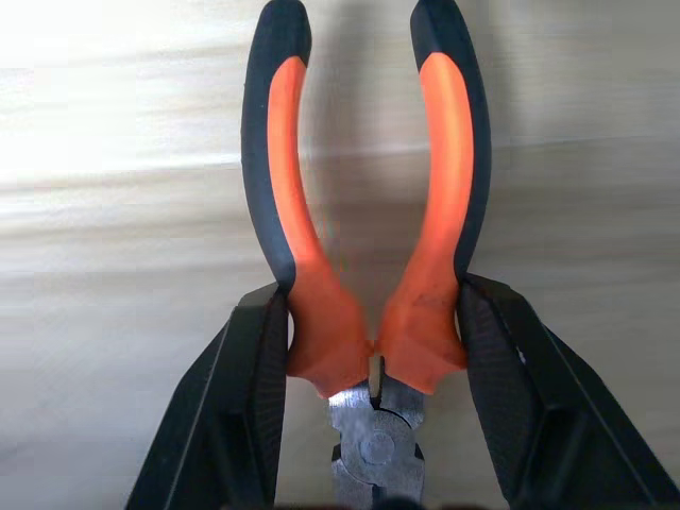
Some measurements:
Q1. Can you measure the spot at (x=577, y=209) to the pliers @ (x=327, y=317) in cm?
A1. 7.8 cm

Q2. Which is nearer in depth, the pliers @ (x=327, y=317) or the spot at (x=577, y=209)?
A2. the pliers @ (x=327, y=317)

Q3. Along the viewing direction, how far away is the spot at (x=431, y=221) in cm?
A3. 8.7 cm

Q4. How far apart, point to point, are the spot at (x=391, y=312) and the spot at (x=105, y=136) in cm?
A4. 10.2 cm

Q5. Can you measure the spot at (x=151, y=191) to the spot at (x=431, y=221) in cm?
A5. 8.6 cm

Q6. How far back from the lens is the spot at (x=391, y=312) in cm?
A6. 9.1 cm

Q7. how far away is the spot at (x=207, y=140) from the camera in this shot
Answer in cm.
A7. 12.5 cm

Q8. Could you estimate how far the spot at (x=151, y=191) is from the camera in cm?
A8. 12.6 cm

